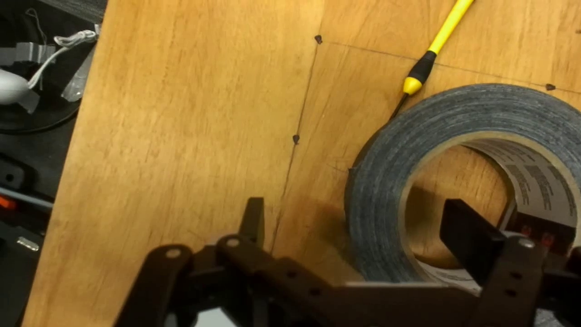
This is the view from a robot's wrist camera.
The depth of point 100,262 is 0.216m.
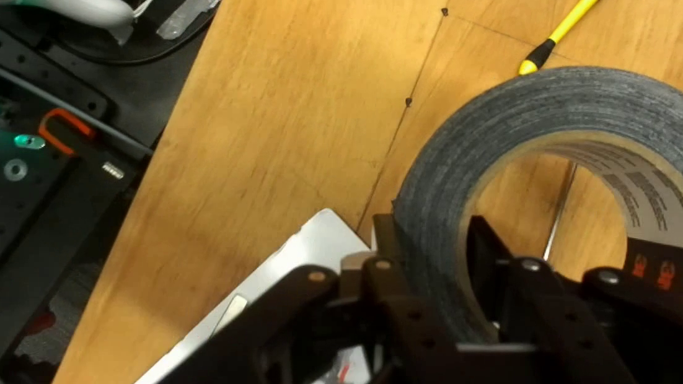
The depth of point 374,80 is 0.307m.
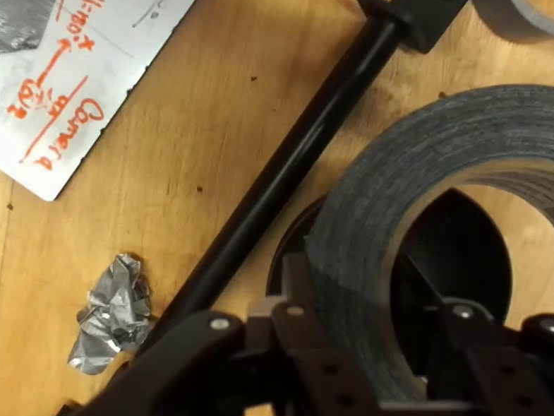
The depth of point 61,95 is 0.373m.
